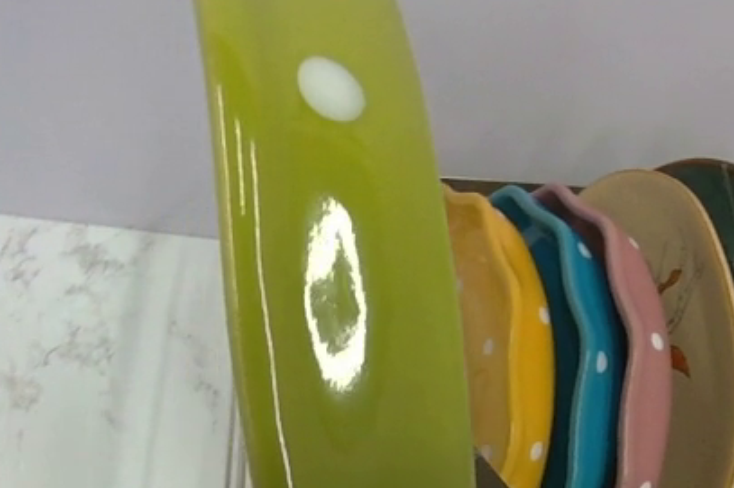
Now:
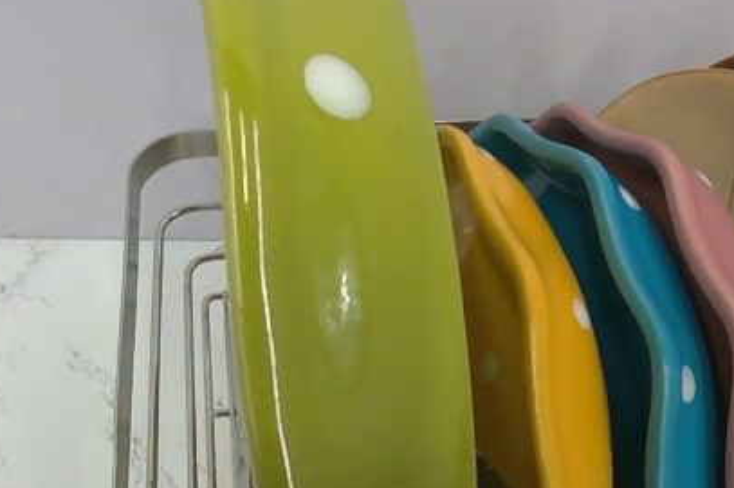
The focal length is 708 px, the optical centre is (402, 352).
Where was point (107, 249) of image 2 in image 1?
[199, 245]
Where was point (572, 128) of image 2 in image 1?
[558, 200]
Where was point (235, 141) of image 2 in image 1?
moved
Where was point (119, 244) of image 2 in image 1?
[209, 241]
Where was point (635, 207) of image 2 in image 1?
[587, 257]
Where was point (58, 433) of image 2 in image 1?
[158, 380]
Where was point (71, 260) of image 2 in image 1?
[174, 250]
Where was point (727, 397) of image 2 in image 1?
[626, 375]
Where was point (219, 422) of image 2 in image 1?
hidden
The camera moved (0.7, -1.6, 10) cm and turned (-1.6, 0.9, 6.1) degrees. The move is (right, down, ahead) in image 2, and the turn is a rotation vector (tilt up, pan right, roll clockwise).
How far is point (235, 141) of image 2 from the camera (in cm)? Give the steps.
Match in image 1: it moved, so can't triangulate
Depth by eye ≈ 7.4 cm
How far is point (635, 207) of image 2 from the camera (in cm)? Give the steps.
Match in image 1: (587, 257)
Lens distortion: small
Without the rotation = (587, 257) rotated by (1.6, -0.9, -6.1) degrees = (564, 219)
Disparity in x = 564 - 635 = -71 px
Pixels from centre = 564 - 402 = 162 px
Depth = (focal length × move right - pixels from centre × move ahead) / disparity = (708 × 0.7 - 162 × 10) / (-71) = (495.6 - 1620) / (-71) = -1124.4 / (-71) = 15.8 cm
